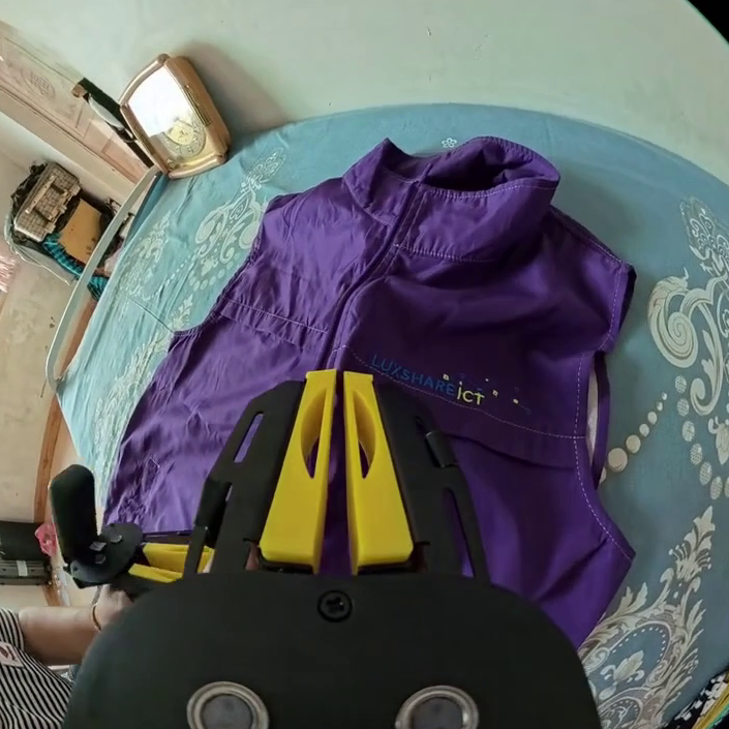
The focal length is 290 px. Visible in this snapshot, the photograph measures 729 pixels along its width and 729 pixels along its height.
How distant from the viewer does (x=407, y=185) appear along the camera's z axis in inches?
11.49

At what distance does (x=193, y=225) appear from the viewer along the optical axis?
1.701ft

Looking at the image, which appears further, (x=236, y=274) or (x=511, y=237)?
(x=236, y=274)

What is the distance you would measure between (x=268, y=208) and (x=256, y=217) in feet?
0.22

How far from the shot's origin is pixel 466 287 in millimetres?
244

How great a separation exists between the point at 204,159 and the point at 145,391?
63.0 centimetres

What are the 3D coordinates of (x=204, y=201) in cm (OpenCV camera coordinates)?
(-35.5, -38.0, 54.1)

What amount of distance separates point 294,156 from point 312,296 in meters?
0.34

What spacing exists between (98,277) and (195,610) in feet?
7.98

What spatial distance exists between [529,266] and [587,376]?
0.10 metres

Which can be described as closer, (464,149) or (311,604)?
(311,604)

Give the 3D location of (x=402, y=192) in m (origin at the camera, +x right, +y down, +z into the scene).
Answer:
(0.045, -0.188, 0.289)

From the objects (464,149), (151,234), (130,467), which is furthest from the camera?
(151,234)

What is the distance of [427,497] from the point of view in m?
0.07

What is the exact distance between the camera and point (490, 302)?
0.22m

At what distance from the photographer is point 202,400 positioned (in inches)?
13.18

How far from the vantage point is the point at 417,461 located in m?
0.08

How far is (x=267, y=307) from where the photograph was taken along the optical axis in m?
0.34

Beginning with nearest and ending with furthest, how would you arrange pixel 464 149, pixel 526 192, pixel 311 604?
1. pixel 311 604
2. pixel 526 192
3. pixel 464 149

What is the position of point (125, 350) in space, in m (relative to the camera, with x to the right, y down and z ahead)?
(-0.502, -0.039, 0.484)

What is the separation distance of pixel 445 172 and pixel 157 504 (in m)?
0.55

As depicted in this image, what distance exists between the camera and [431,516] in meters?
0.07

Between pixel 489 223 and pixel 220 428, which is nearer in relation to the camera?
pixel 489 223
